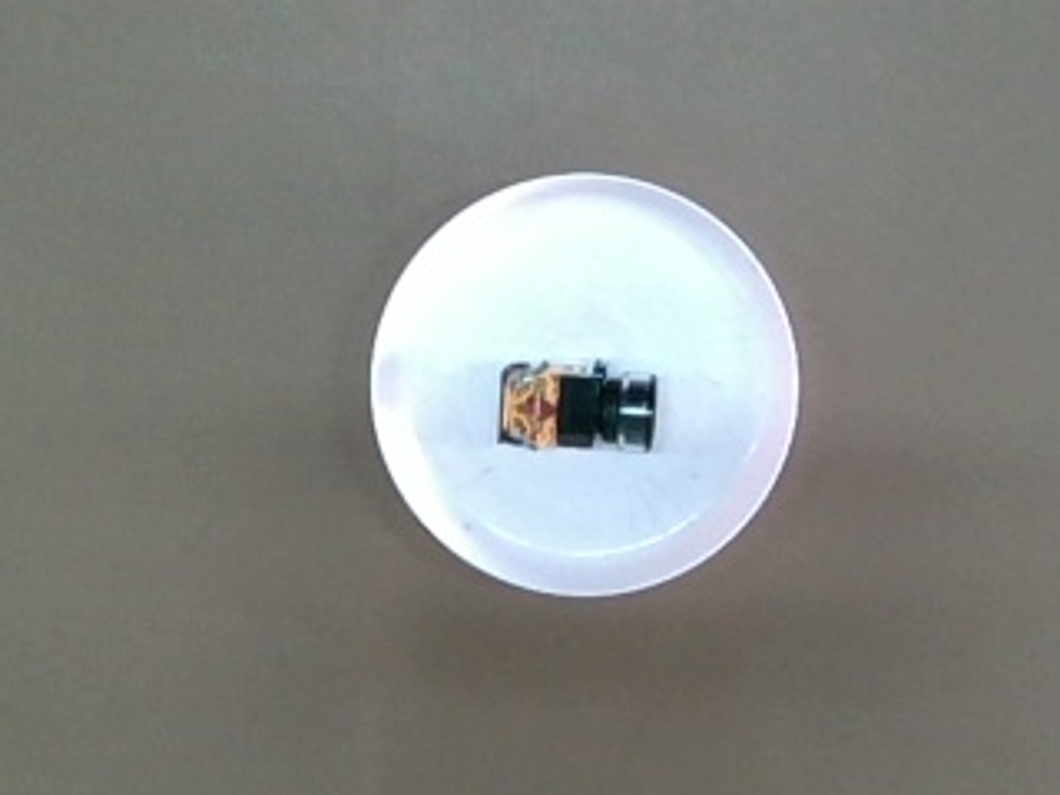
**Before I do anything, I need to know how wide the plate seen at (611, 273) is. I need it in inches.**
about 7.2 in

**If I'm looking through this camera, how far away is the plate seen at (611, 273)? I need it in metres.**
about 0.556 m

